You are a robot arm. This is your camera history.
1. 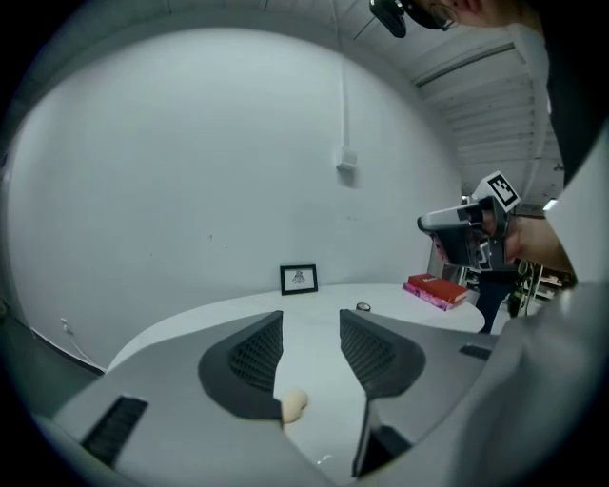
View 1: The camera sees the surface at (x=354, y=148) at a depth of 604 millimetres.
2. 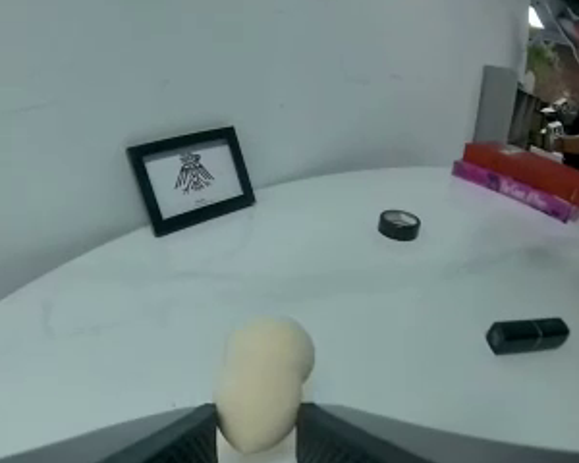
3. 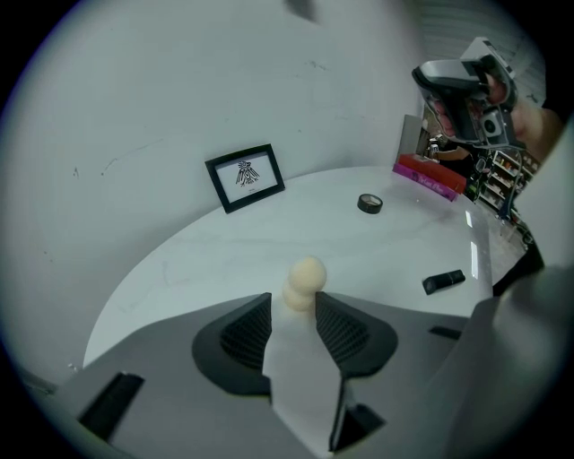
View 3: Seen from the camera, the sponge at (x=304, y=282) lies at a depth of 103 millimetres.
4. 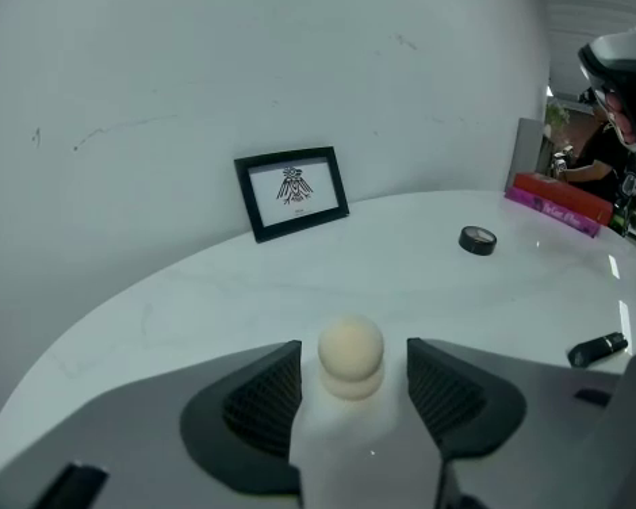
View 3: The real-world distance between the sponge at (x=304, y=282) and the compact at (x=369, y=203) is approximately 217 millimetres.
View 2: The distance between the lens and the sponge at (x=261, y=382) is 106 millimetres.
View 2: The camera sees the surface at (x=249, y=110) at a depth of 419 millimetres.
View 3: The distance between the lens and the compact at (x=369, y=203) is 237 millimetres.
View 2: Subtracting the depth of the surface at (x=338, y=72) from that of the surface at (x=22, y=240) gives -253 millimetres.
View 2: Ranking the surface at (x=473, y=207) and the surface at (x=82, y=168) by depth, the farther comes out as the surface at (x=473, y=207).
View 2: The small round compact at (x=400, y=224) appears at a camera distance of 338 millimetres.
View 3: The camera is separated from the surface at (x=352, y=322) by 56 millimetres.
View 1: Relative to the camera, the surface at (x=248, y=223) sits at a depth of 493 millimetres.
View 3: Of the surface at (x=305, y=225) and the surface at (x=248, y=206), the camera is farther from the surface at (x=248, y=206).
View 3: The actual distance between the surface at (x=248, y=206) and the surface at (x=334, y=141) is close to 369 millimetres.
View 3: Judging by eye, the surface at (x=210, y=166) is 232 millimetres from the camera.
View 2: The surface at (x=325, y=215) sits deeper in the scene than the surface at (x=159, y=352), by 209 millimetres.
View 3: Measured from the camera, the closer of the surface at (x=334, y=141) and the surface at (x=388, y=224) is the surface at (x=388, y=224).
